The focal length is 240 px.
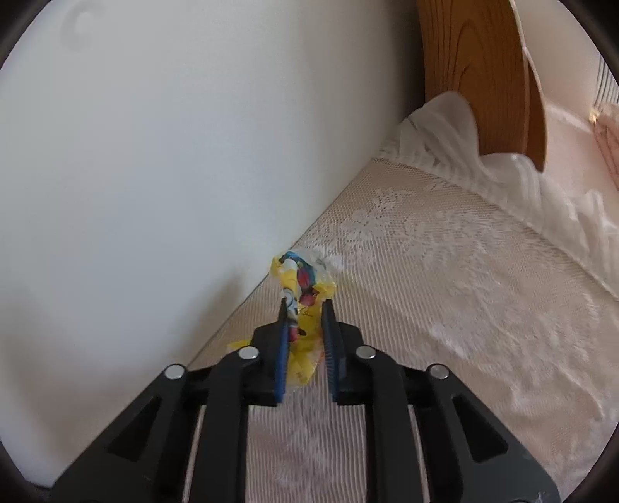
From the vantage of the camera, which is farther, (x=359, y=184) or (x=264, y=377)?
(x=359, y=184)

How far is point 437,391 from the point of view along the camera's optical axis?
55mm

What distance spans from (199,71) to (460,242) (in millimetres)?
173

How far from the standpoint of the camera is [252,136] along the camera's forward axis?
106mm

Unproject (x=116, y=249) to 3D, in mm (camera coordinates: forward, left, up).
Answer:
(83, 86, 1)

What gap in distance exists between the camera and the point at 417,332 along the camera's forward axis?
0.117 m

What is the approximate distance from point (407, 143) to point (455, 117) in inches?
1.97

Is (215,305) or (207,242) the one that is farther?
(215,305)

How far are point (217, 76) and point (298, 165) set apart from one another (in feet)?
0.231

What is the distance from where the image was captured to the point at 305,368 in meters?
0.105

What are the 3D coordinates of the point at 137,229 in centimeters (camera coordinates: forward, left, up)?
(8.8, 7.5, 1.0)

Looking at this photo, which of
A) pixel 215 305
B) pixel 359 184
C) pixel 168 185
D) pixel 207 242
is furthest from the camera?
pixel 359 184

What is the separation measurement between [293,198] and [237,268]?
5.5 cm

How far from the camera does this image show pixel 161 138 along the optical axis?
7.7 cm

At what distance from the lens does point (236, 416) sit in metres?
0.049

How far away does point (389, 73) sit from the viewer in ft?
0.462

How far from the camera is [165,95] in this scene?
6.8 cm
